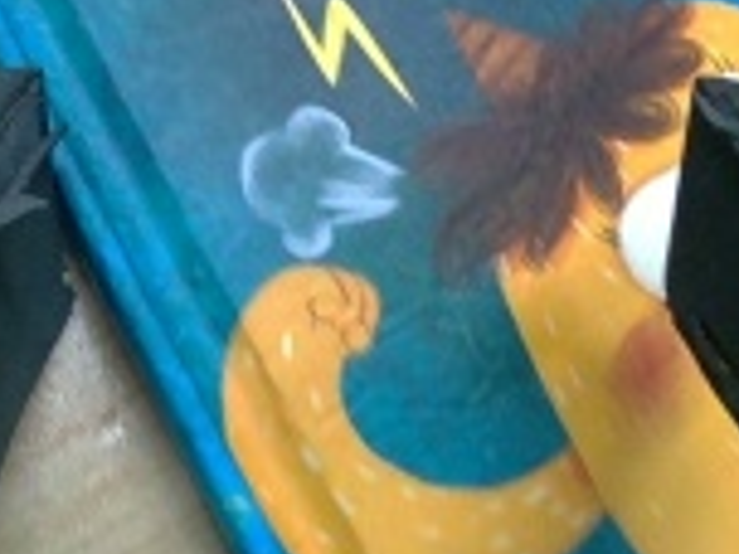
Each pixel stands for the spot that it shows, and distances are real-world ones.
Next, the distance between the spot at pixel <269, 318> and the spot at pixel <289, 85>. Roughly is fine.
1 inch
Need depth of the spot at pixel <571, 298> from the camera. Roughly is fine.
5 inches
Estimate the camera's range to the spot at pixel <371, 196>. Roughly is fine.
4 inches
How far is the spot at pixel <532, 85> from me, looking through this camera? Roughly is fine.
5 inches
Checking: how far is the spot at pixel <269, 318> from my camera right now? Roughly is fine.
4 inches
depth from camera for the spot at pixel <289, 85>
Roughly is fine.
4 inches
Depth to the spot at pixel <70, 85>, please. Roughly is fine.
4 inches
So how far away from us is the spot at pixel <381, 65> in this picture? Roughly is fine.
5 inches
